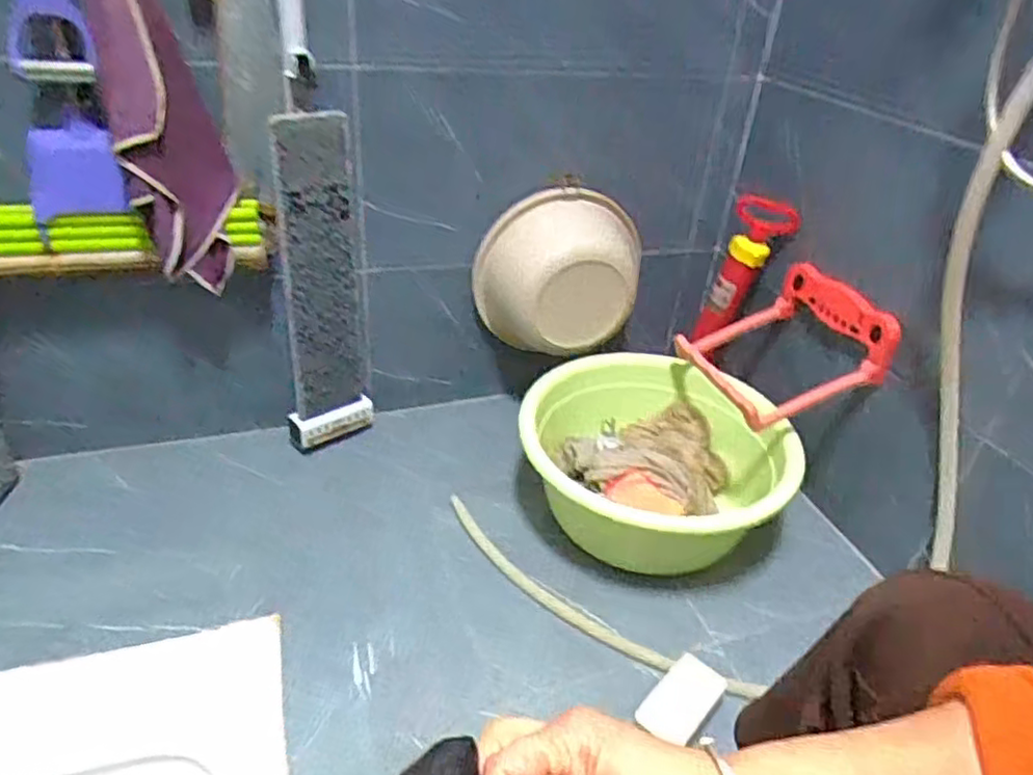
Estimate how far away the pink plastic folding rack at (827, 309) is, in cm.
98.7
